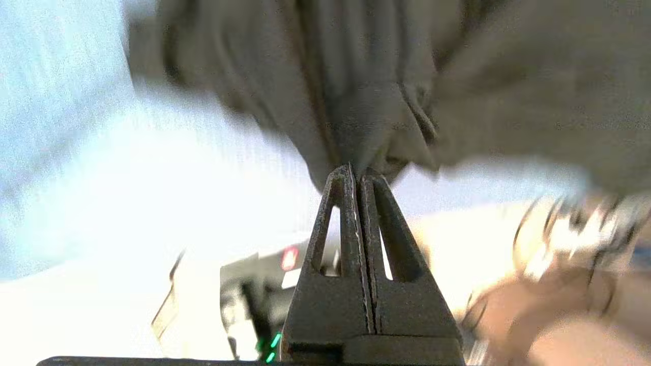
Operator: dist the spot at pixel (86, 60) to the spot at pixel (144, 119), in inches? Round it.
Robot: 2 in
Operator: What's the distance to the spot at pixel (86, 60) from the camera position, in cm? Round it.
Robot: 20 cm
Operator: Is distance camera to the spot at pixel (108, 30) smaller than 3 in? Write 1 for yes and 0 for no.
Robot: 0
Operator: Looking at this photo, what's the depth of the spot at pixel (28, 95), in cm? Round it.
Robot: 20 cm
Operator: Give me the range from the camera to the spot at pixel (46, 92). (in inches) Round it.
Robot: 8 in
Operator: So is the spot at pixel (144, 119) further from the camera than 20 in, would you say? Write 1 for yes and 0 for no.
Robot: 0
